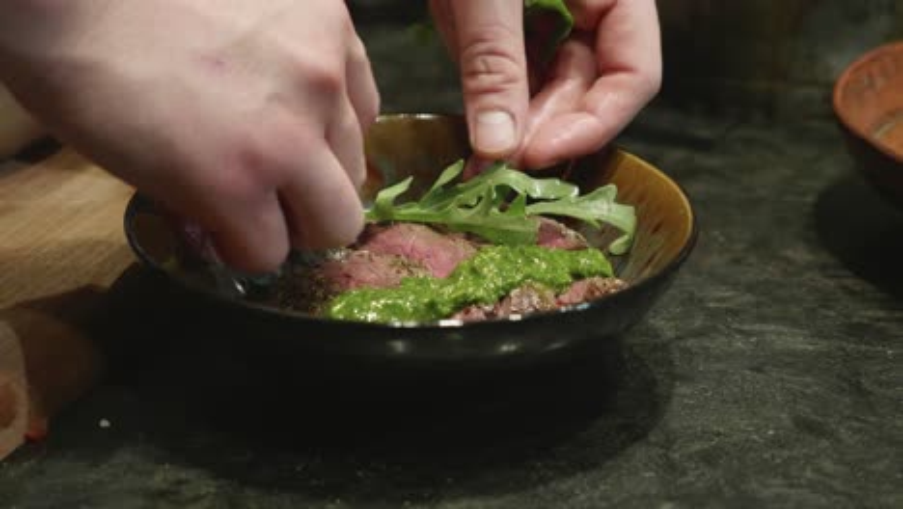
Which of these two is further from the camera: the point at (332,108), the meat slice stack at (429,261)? The meat slice stack at (429,261).
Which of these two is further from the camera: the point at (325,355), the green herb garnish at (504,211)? The green herb garnish at (504,211).
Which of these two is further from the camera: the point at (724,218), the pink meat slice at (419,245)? The point at (724,218).
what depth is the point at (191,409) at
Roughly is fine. 59 cm.
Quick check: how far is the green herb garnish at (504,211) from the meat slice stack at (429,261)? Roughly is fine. 5 cm.
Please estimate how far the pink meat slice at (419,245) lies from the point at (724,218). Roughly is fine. 20 cm.
